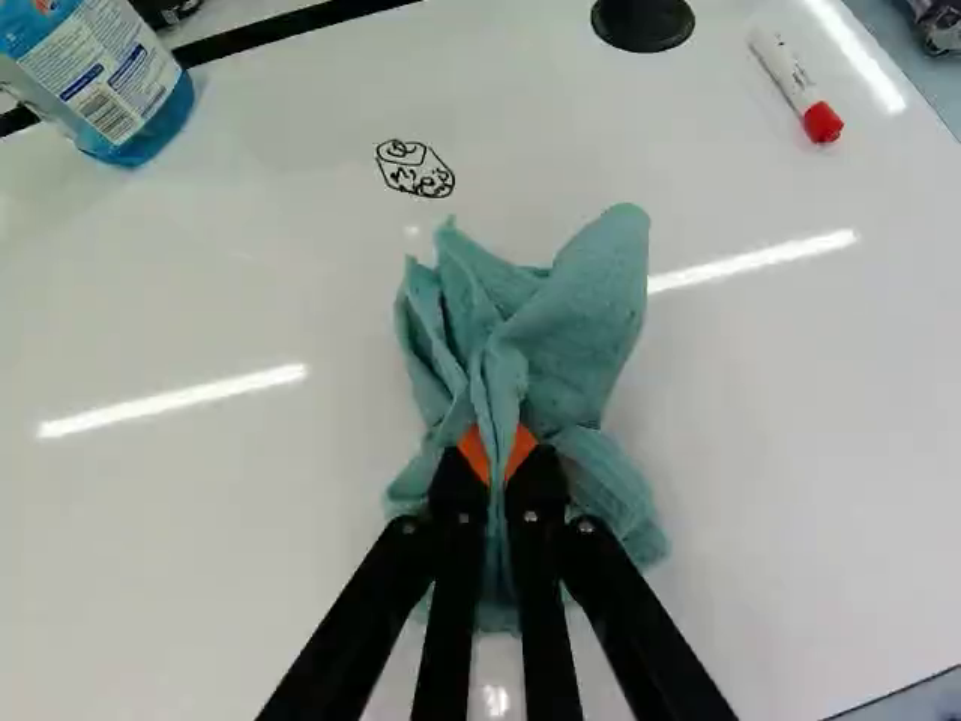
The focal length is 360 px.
Operator: Tell me the distance from the viewpoint to the small black drawing. No need to be exact. Tell me briefly.
Robot: The small black drawing sits about 28 centimetres away.
Operator: What distance is there between the red cap and the small black drawing? No need to be exact. Tell me briefly.
Robot: 30 centimetres
Operator: To grasp the small black drawing, what opening width is needed? No need to be exact. Tell me briefly.
Robot: roughly 6 centimetres
Operator: The red cap — depth? No need to be exact. Tell me briefly.
Robot: 25 centimetres from the camera.
Operator: Estimate the distance from the camera to the round black disc. No need to be exact. Tell me briefly.
Robot: About 30 centimetres from the camera.
